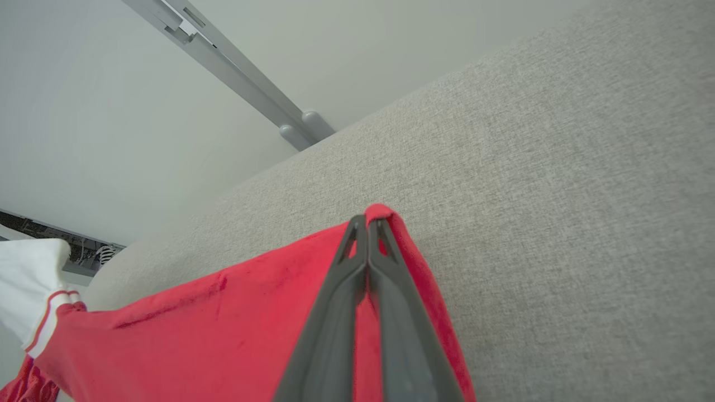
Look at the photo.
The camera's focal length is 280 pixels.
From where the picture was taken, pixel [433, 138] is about 21.2 centimeters away.
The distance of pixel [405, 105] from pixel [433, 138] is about 6.0 centimeters.
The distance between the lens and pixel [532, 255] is 13.9 centimeters.
